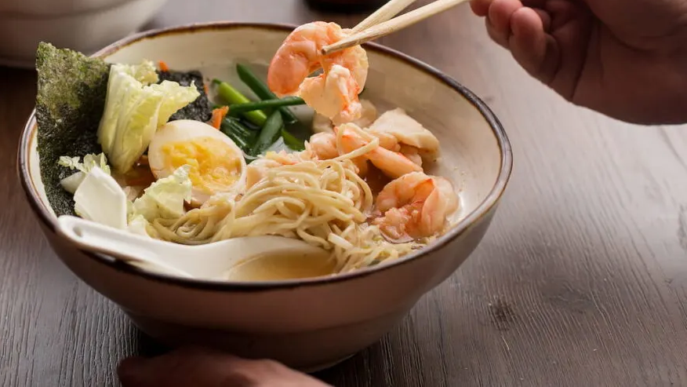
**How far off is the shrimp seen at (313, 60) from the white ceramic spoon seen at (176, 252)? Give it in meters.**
Roughly 0.125 metres.

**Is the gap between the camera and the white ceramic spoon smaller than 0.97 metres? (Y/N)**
Y

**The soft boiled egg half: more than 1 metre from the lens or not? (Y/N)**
N

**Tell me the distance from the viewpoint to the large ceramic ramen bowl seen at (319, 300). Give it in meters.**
0.487 metres or so.

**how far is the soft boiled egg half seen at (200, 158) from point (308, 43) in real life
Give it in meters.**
About 0.085 metres.

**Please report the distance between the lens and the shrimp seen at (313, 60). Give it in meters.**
Its depth is about 0.588 metres.

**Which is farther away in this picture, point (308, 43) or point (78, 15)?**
The farther one is point (78, 15).

